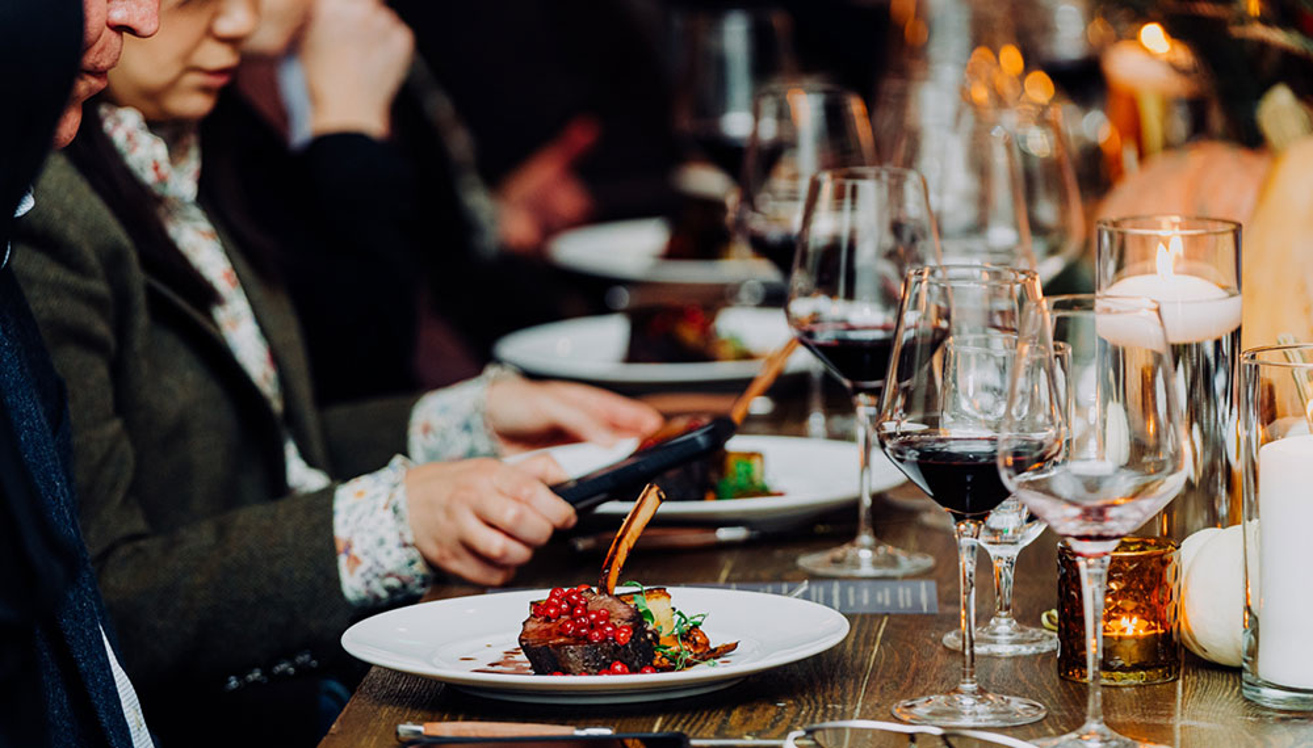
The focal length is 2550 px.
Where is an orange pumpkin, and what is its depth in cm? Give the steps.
Pixel: (1192, 183)
Edges: (1103, 198), (1266, 172)
Span in pixels = √((1266 − 1103)² + (198 − 172)²) = 165 px
Physical span ≈ 13.5 cm
Distance = focal length × physical span ÷ span in pixels = 2550 × 13.5 ÷ 165 = 208.6 cm
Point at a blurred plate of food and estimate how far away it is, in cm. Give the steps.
Pixel: (745, 477)
Edges: (542, 450), (905, 479)
Span in pixels = √((905 − 542)² + (479 − 450)²) = 364 px
Physical span ≈ 25.0 cm
Distance = focal length × physical span ÷ span in pixels = 2550 × 25.0 ÷ 364 = 175.1 cm
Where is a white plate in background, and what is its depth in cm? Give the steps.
Pixel: (611, 347)
Edges: (493, 354), (805, 352)
Span in pixels = √((805 − 493)² + (354 − 352)²) = 312 px
Physical span ≈ 28.3 cm
Distance = focal length × physical span ÷ span in pixels = 2550 × 28.3 ÷ 312 = 231.3 cm
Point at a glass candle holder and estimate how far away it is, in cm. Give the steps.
Pixel: (1195, 344)
Edges: (1169, 215), (1219, 525)
Span in pixels = √((1219 − 1169)² + (525 − 215)²) = 314 px
Physical span ≈ 17.8 cm
Distance = focal length × physical span ÷ span in pixels = 2550 × 17.8 ÷ 314 = 144.6 cm
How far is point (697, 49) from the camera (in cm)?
280.3
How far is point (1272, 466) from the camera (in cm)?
133.9
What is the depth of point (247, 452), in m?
1.954
